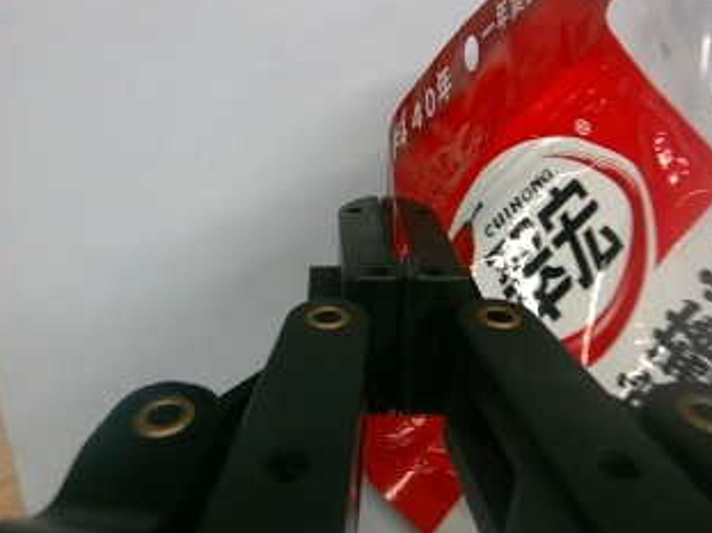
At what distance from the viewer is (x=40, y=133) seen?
0.171 meters

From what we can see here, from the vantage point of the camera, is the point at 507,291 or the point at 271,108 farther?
the point at 271,108

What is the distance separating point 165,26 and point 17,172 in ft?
0.274

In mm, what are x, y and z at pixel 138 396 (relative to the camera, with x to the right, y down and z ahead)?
(-28, 17, 62)

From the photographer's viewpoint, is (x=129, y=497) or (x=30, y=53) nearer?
(x=129, y=497)

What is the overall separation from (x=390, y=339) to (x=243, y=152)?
10.9cm

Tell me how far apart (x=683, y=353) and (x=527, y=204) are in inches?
2.41

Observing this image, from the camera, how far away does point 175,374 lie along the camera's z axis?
0.450 feet

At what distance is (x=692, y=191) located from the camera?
16.7cm

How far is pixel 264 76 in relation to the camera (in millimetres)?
189

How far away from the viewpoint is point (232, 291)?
0.149 metres

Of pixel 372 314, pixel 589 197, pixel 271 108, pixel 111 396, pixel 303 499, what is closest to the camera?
pixel 303 499

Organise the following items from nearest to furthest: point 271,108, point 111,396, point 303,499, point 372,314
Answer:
point 303,499 < point 372,314 < point 111,396 < point 271,108

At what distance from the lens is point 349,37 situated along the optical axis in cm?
20.2

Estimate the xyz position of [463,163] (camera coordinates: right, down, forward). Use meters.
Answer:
(0.034, -0.033, 0.159)

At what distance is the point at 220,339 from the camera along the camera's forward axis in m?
0.142

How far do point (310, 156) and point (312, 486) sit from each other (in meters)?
0.138

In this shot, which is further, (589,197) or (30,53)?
(30,53)

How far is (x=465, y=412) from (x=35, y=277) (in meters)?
0.134

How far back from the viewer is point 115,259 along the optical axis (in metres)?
0.151

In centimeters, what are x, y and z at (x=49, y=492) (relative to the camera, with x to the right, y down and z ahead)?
(-7.7, 5.7, 12.3)

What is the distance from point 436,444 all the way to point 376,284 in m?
0.060

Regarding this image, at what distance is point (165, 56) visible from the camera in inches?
7.54
